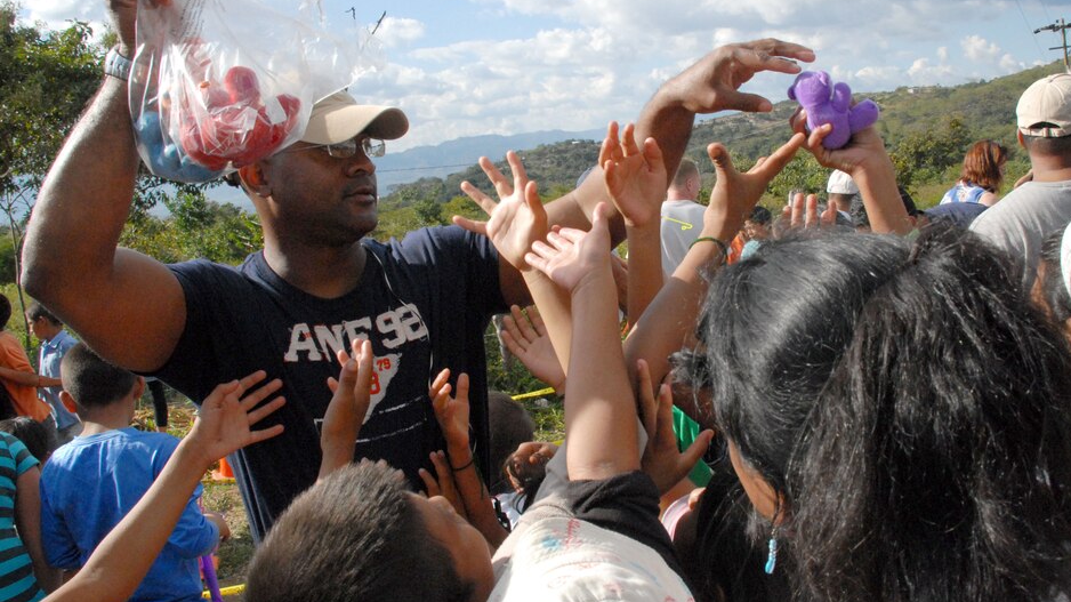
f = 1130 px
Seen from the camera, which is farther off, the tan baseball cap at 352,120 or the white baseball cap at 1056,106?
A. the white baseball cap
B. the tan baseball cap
A
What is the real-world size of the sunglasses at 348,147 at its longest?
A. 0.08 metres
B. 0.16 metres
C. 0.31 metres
B
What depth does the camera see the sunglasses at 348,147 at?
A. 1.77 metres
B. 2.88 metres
A
